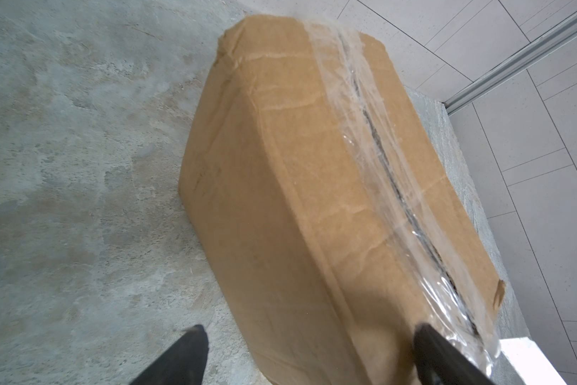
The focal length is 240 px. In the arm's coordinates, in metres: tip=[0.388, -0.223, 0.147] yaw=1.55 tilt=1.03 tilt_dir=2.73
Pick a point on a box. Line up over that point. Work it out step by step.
Box: pixel (310, 238)
Where the gripper would land: (307, 337)
Gap right in the picture ≈ -0.014 m
Gap up in the picture ≈ 0.030 m
Picture right, in the arm's axes = (cos(yaw), sin(yaw)) = (cos(1.55), sin(1.55)) = (0.021, 1.000)
Picture up, in the arm's axes = (-sin(yaw), cos(yaw)) = (-1.000, 0.021)
Move = gap right × picture right + gap up × picture up = -0.014 × (0.021, 1.000) + 0.030 × (-1.000, 0.021) = (-0.030, -0.013) m
New position = tip + move = (0.388, -0.223) + (-0.030, -0.013) = (0.358, -0.236) m
Distance to move = √((-0.030)² + (-0.013)²) = 0.033 m
Already lined up (within 0.02 m)? 0.033 ≥ 0.02, so no
